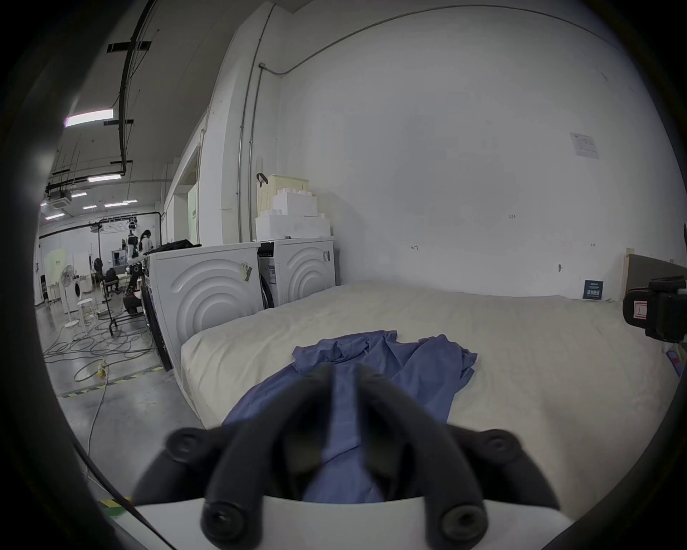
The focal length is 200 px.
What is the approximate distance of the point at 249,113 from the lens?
1.55m

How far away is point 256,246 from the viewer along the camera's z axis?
0.98 m

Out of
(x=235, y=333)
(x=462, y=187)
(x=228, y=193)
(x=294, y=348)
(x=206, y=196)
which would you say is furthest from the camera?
(x=206, y=196)

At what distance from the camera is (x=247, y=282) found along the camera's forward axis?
946 mm

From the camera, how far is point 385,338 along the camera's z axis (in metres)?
0.58

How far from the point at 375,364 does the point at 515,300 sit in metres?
0.91

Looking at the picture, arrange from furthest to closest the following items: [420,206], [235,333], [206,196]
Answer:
1. [206,196]
2. [420,206]
3. [235,333]

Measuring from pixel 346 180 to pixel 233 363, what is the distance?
58.16 inches

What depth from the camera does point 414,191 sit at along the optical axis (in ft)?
4.01

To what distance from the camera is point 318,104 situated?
4.989 feet

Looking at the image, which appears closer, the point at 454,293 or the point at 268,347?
the point at 268,347

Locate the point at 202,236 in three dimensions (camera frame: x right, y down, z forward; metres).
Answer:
(-1.633, -0.452, 1.948)

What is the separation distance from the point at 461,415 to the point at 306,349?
16.24 inches

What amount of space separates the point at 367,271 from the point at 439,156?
980mm

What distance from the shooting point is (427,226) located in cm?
122.1

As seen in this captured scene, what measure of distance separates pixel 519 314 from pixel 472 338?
36.3cm

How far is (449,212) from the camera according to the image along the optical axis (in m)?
1.12

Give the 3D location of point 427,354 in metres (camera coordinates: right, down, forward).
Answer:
(0.213, 0.203, 0.470)

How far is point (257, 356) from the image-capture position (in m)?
0.52

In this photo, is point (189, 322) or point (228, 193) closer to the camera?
point (189, 322)

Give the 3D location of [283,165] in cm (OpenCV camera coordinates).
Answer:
(-65.2, -118.4, 191.6)

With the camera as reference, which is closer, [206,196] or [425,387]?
[425,387]

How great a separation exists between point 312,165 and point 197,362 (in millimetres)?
1765
